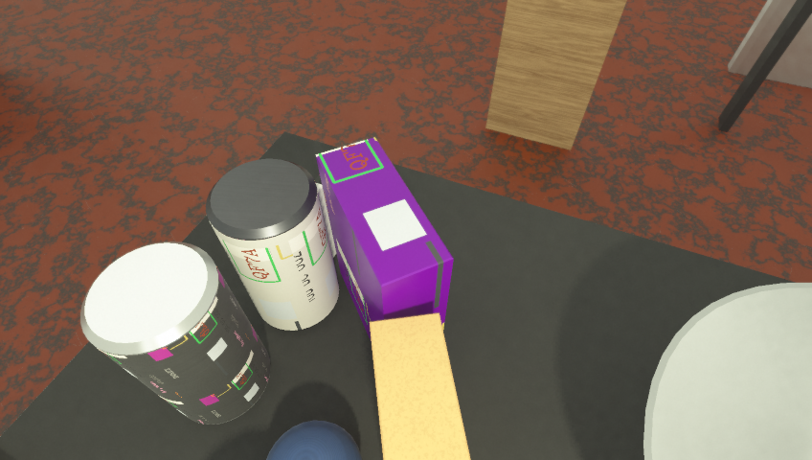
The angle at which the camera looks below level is 51 degrees.
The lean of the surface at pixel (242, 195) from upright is 90 degrees.
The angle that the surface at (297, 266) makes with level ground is 90 degrees.
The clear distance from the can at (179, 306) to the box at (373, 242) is 72 millimeters.
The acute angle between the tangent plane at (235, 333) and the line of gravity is 0 degrees.
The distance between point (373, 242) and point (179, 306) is 100 millimeters.
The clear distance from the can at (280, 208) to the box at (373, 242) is 5 millimeters.
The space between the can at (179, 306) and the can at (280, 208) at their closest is 14 millimeters.
